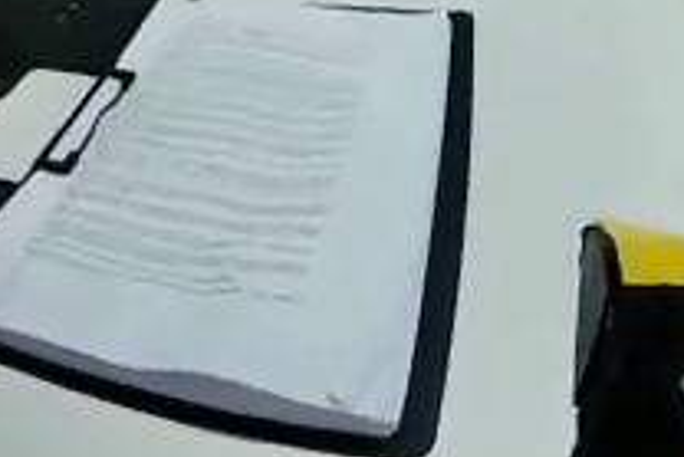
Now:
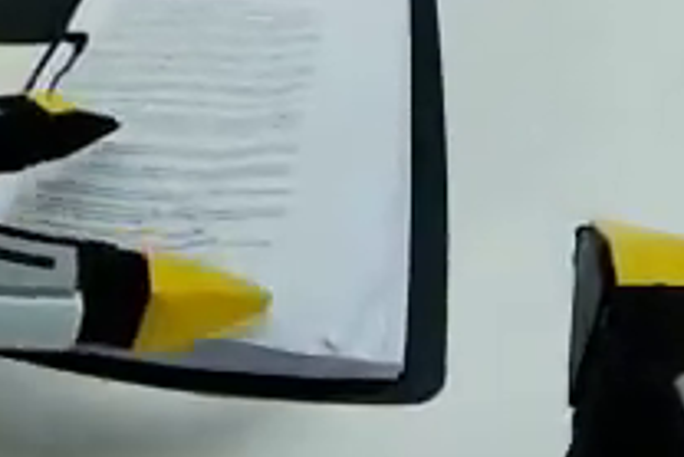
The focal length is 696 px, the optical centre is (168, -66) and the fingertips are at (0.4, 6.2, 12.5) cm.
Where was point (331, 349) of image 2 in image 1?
[335, 403]
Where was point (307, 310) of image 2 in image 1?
[317, 365]
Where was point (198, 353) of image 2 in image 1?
[210, 393]
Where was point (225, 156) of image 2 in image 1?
[256, 210]
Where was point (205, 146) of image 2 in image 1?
[238, 198]
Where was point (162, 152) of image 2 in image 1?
[196, 199]
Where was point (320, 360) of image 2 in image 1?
[324, 412]
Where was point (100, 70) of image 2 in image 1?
[144, 111]
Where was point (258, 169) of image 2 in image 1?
[286, 226]
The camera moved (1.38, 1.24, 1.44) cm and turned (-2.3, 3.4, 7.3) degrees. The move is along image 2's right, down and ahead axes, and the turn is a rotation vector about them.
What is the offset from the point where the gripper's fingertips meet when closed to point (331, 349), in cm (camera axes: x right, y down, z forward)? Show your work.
Same point in image 1: (335, 403)
Lens distortion: too large to triangulate
Depth by eye ≈ 20.7 cm
Right of the camera ≈ 5.7 cm
Down from the camera ≈ 14.5 cm
Offset = (right, down, depth) - fingertips = (5.7, 14.5, 20.7) - (0.4, 6.2, 12.5) = (5.3, 8.3, 8.2) cm
If I closed now, would that point be between the fingertips? no
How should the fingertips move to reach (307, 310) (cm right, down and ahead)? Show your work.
Same point in image 1: (317, 365)
Lens distortion: too large to triangulate
Depth by eye ≈ 22.4 cm
Right of the camera ≈ 5.1 cm
Down from the camera ≈ 13.8 cm
Offset = (right, down, depth) - fingertips = (5.1, 13.8, 22.4) - (0.4, 6.2, 12.5) = (4.7, 7.6, 9.9) cm
If I closed now, would that point be between the fingertips? no
